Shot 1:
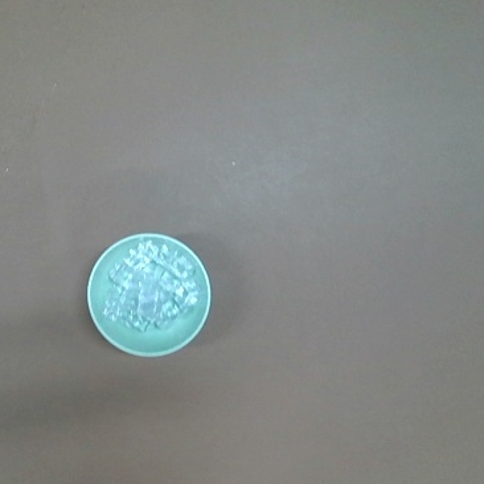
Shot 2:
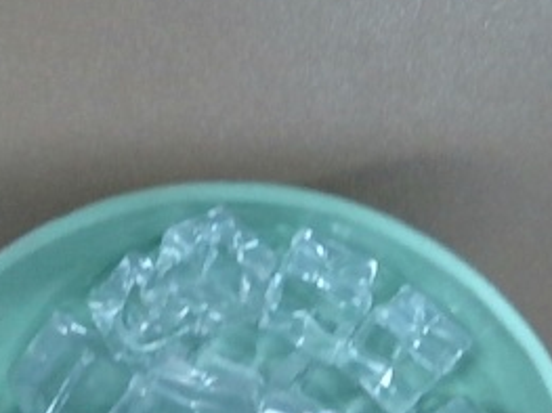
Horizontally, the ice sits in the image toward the right.
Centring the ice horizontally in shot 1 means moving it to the right.
